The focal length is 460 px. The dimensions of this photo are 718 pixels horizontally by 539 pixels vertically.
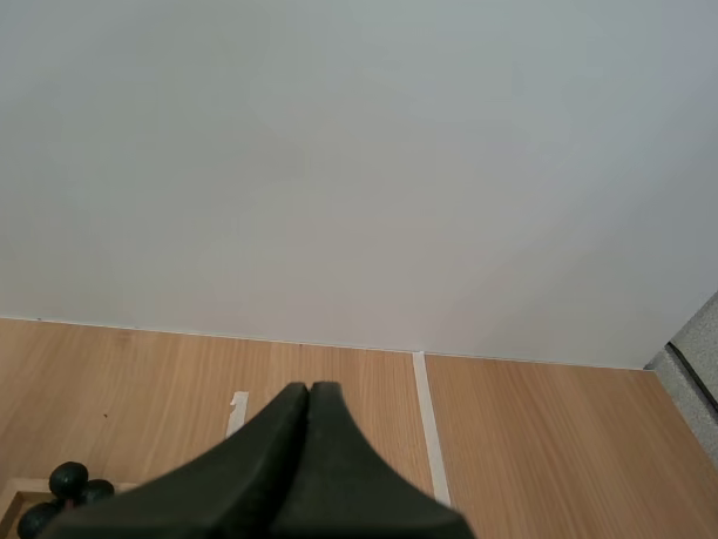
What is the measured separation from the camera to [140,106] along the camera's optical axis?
28.4 centimetres

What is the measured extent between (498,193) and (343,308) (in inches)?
6.53

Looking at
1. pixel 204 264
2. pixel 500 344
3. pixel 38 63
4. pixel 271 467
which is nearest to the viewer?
pixel 271 467

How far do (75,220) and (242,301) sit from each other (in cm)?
14.0

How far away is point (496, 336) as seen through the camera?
444mm

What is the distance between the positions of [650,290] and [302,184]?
1.083 ft

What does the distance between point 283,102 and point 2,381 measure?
313 millimetres

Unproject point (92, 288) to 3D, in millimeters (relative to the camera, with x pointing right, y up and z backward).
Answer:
(-226, -16, -385)

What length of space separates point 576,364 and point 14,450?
50.5 centimetres

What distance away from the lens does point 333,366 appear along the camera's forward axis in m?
0.43

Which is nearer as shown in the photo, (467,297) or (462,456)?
(462,456)

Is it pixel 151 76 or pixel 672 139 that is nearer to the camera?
pixel 151 76

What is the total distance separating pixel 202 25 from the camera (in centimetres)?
25.6

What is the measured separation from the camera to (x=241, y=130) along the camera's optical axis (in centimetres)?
29.7

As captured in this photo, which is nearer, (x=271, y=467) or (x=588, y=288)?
(x=271, y=467)

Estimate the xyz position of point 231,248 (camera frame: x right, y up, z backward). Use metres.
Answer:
(-0.101, 0.017, -0.361)

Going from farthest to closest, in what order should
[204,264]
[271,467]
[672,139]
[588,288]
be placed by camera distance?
[588,288]
[204,264]
[672,139]
[271,467]

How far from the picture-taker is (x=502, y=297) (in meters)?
0.41

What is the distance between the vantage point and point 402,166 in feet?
1.04

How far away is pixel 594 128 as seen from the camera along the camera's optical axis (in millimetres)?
305

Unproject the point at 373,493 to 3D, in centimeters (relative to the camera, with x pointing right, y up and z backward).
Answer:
(0.2, -3.1, -6.2)

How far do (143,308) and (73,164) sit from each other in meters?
0.14

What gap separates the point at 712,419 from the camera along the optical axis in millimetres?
418
